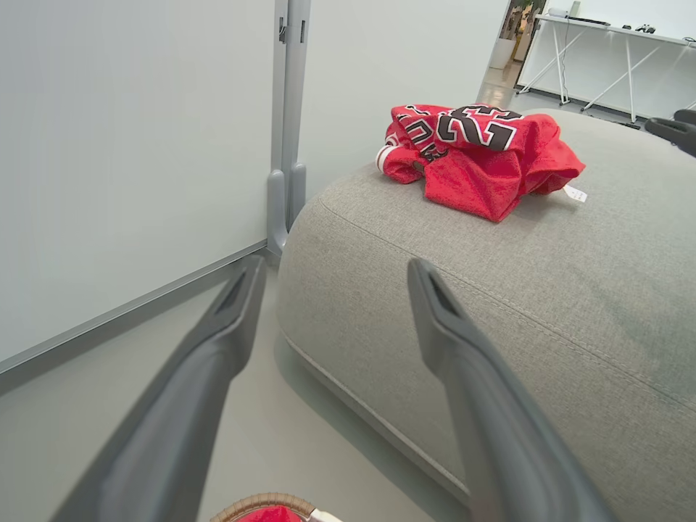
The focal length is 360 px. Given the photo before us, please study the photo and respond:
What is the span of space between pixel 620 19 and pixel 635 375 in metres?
3.982

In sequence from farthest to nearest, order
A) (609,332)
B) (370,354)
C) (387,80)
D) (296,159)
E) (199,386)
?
(387,80) > (296,159) > (370,354) > (609,332) > (199,386)

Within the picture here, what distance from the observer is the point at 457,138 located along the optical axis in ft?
1.272

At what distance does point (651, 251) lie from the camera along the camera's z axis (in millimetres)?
380

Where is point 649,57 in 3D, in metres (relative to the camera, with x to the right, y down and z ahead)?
(2.545, -1.711, 2.940)

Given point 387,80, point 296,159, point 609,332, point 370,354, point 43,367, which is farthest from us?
point 387,80

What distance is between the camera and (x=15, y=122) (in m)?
0.344

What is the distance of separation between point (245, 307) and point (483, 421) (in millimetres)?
55

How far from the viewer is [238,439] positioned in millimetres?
498

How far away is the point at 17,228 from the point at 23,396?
0.267m

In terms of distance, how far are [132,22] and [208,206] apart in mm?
291

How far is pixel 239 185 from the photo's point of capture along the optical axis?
646 mm

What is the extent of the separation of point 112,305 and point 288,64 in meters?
0.508

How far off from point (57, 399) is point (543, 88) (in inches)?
172.39

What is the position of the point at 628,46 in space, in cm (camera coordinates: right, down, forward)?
(239.7, -183.0, 298.4)

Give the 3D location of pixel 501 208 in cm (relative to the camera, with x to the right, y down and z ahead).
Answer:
(15.9, -5.5, 37.5)

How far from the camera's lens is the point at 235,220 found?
67.9cm

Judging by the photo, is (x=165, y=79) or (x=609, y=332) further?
(x=165, y=79)

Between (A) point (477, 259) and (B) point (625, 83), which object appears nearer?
(A) point (477, 259)

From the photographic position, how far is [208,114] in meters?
0.527

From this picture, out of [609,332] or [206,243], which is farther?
[206,243]

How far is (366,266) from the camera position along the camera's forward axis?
38.2cm

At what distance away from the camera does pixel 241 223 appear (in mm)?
696
